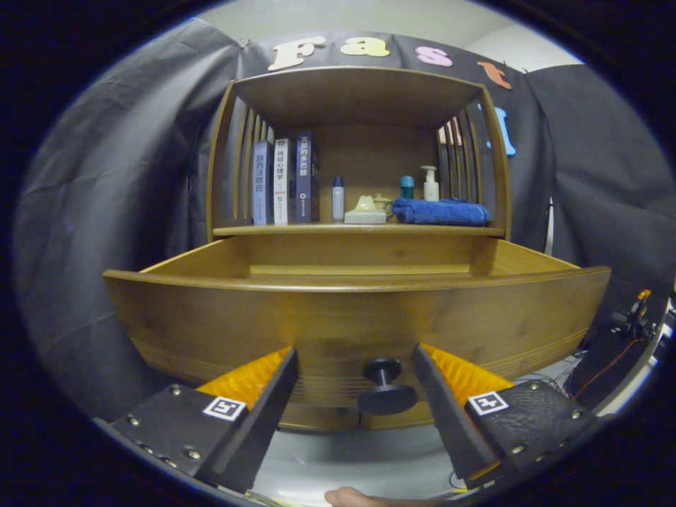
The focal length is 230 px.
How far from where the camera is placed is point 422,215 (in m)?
0.401

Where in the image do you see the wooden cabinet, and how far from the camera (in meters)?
(358, 92), 0.428 meters

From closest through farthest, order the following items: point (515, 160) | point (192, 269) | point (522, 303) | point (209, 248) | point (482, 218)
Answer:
1. point (522, 303)
2. point (192, 269)
3. point (209, 248)
4. point (482, 218)
5. point (515, 160)

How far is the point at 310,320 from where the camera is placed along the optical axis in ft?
0.441

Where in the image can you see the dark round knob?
[386, 388]

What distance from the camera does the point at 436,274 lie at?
0.459 meters

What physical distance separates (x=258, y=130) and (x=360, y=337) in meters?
0.638

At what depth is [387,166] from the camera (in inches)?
26.42

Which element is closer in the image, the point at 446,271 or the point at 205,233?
the point at 446,271

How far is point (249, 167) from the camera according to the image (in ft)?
1.681

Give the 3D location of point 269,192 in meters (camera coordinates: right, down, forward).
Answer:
(-0.176, -0.177, 0.550)

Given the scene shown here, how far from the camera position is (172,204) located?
26.23 inches

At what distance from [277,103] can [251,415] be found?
0.681 meters

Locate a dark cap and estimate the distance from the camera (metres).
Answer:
(338,182), 0.607 metres

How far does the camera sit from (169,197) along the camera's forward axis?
637 mm

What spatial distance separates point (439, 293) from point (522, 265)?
10.43 inches

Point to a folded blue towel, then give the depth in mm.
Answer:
(441,212), 396 mm

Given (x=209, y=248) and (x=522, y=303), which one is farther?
(x=209, y=248)

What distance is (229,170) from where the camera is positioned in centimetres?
70.1

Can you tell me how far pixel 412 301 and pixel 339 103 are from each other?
0.619m

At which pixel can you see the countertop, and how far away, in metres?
(358, 229), 0.355 metres

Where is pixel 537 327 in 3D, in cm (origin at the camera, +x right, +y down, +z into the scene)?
(16.9, 7.1, 13.1)

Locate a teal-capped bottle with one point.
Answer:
(408,186)
